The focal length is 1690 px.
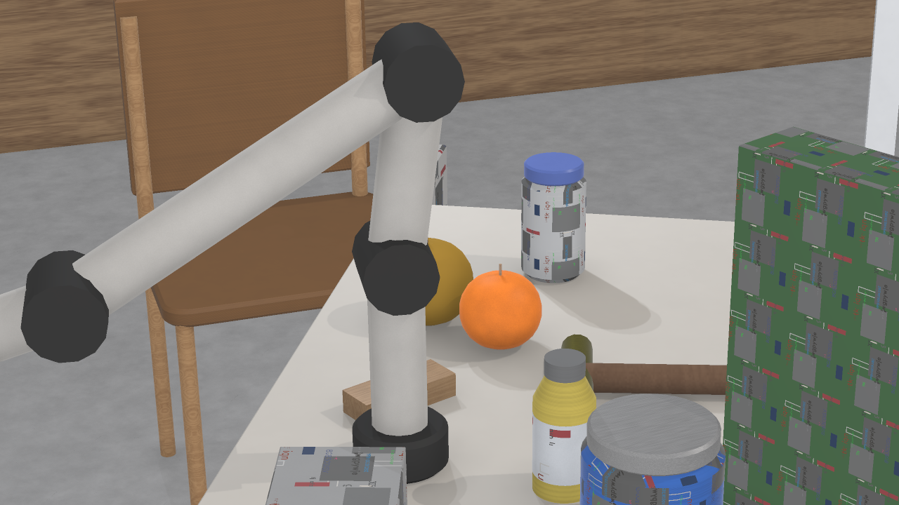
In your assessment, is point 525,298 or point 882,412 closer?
point 882,412

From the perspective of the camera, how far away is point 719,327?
1507 mm

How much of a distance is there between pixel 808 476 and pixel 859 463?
0.047 m

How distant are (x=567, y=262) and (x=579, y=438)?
15.59 inches

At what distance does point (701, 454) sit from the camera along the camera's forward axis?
1.011 meters

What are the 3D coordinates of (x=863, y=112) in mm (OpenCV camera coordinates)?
(1194, -404, 4859)

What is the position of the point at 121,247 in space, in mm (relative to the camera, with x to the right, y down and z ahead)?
(-216, -3, 1113)

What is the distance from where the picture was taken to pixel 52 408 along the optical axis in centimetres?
325.4

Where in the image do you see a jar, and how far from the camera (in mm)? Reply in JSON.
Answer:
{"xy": [553, 217], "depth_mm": 1572}

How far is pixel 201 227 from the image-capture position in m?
1.122

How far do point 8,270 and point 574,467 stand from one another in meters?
2.886

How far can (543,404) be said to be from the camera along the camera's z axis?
1213mm

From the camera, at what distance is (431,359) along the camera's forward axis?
57.38 inches

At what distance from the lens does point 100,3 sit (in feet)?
15.019

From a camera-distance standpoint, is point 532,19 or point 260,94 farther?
point 532,19

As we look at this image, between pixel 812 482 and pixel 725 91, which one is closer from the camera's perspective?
pixel 812 482

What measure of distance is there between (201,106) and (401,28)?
1725 millimetres

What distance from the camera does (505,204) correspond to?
4.225 meters
